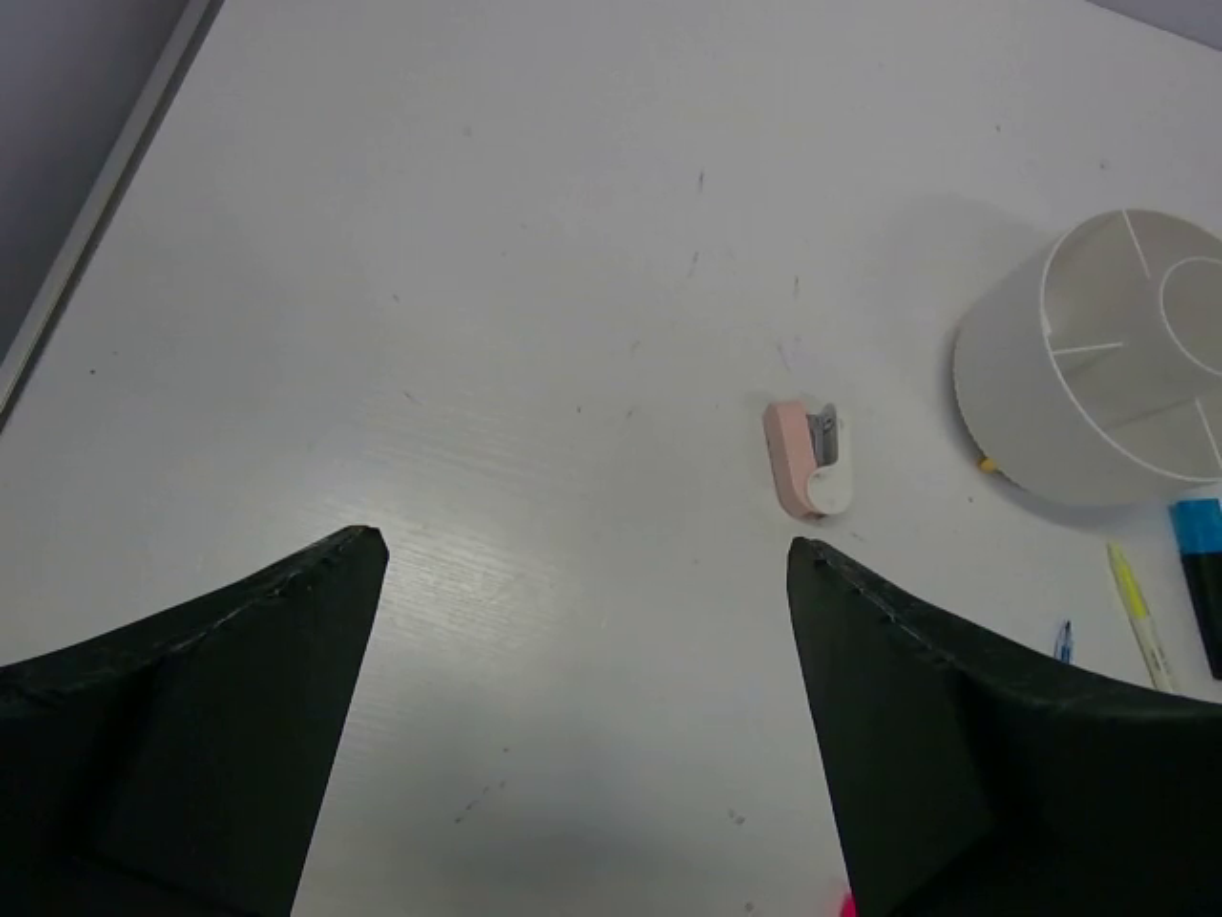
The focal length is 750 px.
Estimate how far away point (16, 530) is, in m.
0.342
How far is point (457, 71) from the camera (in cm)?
44.5
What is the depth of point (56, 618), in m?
0.336
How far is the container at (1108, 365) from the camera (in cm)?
39.2
